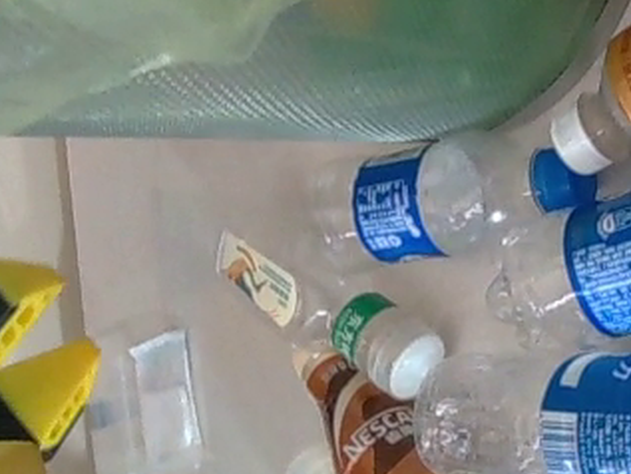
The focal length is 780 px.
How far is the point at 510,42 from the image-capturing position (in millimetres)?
304

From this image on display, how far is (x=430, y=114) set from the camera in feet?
1.08

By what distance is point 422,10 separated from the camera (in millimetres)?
264

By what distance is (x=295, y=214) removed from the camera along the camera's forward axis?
531 millimetres

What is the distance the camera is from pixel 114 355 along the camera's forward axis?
738mm

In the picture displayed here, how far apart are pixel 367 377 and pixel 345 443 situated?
4.5 centimetres

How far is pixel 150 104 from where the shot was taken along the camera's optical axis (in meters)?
0.26

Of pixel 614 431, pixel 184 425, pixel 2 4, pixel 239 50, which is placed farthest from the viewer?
pixel 184 425

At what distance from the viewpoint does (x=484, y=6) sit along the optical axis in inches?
11.08

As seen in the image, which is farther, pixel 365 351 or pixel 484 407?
pixel 365 351

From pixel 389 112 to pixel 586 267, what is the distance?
0.325 ft

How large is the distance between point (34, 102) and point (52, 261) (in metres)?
0.69

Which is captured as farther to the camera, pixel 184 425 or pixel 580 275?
pixel 184 425

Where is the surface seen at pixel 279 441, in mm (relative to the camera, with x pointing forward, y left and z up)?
(548, 23, -140)

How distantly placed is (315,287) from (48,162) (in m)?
0.57

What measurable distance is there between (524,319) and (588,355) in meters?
0.03

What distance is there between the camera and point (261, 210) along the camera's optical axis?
562 mm

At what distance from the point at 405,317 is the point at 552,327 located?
0.378ft

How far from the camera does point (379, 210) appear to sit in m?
0.38

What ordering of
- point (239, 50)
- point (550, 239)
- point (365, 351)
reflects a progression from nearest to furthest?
1. point (239, 50)
2. point (550, 239)
3. point (365, 351)

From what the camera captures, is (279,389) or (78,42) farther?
(279,389)

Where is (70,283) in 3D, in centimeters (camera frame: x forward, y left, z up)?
(85.6, 25.5, -4.8)

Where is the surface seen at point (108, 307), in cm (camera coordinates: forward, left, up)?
(76.6, 19.3, -6.6)
